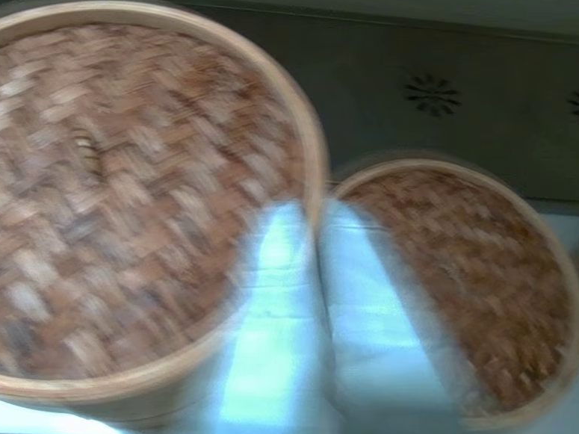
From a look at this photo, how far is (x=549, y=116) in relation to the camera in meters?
0.73

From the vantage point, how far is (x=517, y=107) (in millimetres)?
730

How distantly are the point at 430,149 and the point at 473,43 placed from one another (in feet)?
0.73

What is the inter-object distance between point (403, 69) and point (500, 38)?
0.588 ft

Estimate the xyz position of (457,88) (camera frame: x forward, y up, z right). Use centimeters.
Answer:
(73.8, 19.4, 25.3)

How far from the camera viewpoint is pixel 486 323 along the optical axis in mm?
457

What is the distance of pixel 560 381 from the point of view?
43.9 centimetres

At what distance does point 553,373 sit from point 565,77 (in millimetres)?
518

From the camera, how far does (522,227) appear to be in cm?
51.3

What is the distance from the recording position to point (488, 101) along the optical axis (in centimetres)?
73.1

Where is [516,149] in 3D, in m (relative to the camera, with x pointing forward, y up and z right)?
(0.695, 0.096, 0.321)

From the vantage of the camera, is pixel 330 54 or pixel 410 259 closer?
pixel 410 259

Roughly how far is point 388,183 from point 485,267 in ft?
0.43

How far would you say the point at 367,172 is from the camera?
52.7 centimetres

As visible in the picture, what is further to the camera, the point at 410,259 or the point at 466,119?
the point at 466,119

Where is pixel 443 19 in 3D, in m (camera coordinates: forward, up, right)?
(0.786, 0.316, 0.246)

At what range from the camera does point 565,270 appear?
493 mm

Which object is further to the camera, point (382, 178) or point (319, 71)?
point (319, 71)

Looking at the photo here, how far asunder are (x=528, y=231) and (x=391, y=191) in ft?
0.48

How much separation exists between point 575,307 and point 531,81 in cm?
41.7

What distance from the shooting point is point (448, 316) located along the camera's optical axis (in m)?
0.46
